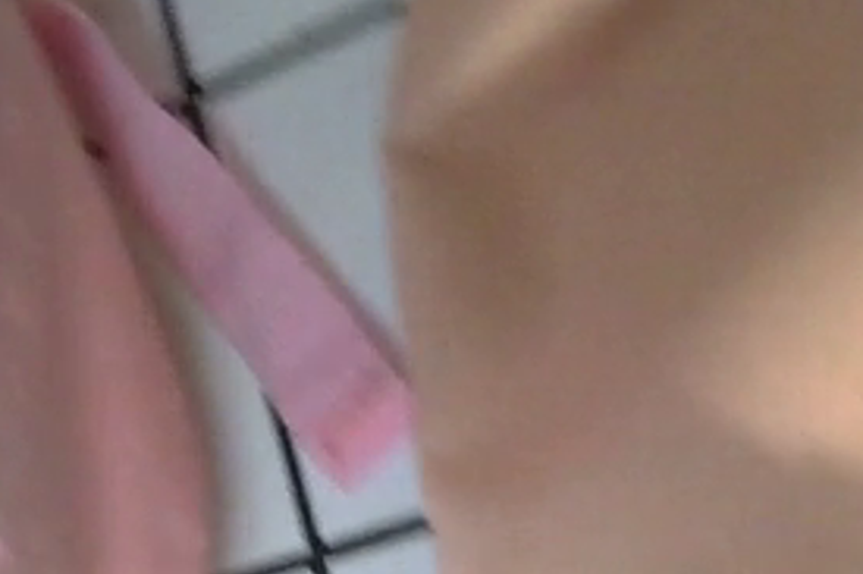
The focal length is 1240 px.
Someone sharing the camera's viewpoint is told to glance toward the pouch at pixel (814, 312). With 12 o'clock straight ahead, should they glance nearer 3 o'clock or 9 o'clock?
3 o'clock
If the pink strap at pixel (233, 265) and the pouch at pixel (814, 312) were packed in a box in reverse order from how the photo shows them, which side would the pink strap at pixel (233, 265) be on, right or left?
Right
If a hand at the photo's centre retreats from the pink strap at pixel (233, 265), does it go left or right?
Right
